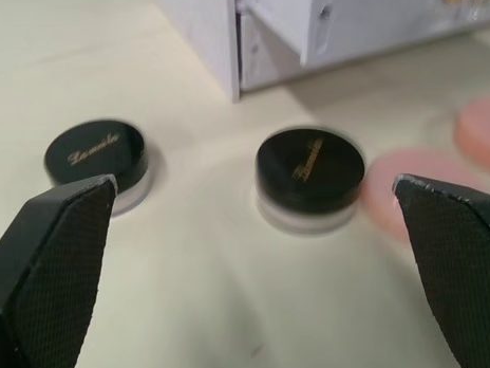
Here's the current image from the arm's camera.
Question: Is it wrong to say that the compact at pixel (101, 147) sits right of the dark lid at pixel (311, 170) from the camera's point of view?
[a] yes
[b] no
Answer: a

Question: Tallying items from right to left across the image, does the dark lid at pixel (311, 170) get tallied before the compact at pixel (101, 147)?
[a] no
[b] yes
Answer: b

